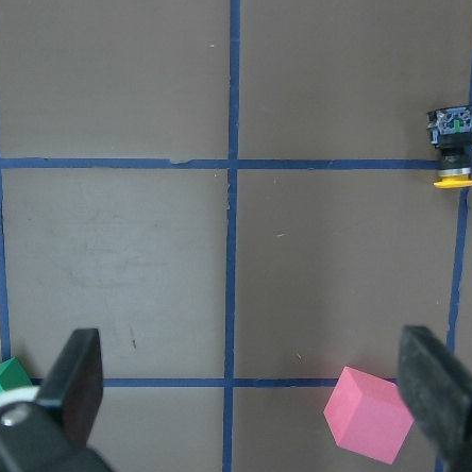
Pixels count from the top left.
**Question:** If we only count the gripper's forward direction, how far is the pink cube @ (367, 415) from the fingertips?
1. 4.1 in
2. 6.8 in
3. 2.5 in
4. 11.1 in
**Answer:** 4. 11.1 in

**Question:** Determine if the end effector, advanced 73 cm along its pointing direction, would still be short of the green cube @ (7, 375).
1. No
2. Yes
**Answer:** 1. No

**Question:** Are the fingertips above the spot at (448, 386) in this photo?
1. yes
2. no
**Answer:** 1. yes

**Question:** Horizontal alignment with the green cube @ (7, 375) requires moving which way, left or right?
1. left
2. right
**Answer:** 1. left

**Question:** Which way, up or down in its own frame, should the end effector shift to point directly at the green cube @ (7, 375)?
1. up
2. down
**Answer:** 2. down

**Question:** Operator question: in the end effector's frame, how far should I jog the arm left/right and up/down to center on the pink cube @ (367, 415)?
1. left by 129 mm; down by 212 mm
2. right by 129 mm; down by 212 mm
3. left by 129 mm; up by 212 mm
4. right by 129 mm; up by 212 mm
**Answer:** 2. right by 129 mm; down by 212 mm

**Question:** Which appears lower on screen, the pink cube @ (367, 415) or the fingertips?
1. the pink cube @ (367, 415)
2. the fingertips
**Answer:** 1. the pink cube @ (367, 415)

